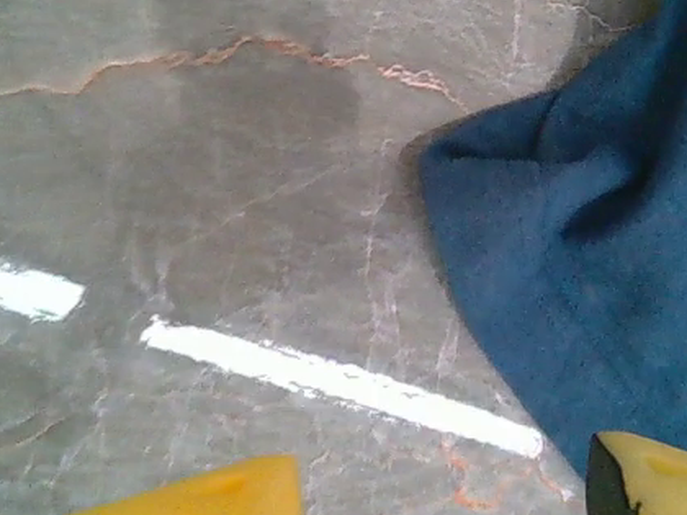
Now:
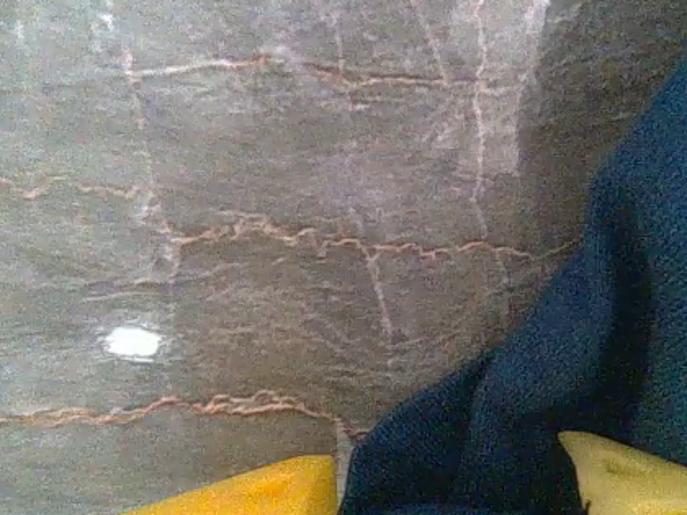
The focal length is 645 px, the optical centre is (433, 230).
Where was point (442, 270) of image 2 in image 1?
[557, 19]
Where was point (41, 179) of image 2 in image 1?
out of view
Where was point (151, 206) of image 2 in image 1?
out of view
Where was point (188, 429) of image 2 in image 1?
[369, 85]
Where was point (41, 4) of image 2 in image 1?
out of view
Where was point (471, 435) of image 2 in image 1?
[556, 130]
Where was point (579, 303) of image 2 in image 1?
[643, 48]
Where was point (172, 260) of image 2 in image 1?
out of view
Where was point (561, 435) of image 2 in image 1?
on the gripper
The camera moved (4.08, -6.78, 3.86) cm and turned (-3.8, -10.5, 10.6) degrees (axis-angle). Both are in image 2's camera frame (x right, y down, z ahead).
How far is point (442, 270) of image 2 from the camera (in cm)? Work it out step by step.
Match in image 1: (557, 19)
Lens distortion: small
Without the rotation = (557, 19) rotated by (3.8, 10.5, -10.6) degrees = (641, -73)
Parallax in y = -73 − 270 = -343 px
Pixels from centre = -73 − 230 = -303 px
Depth = (focal length × move down − pixels from centre × move ahead) ÷ parallax = (645 × (-6.78) − (-303) × 3.86) ÷ (-343) = (-4373.1 − (-1169.58)) ÷ (-343) = -3203.52 ÷ (-343) = 9.3 cm
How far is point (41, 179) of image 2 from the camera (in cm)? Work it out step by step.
Match in image 1: out of view, so can't triangulate
Depth by eye ≈ 8.1 cm
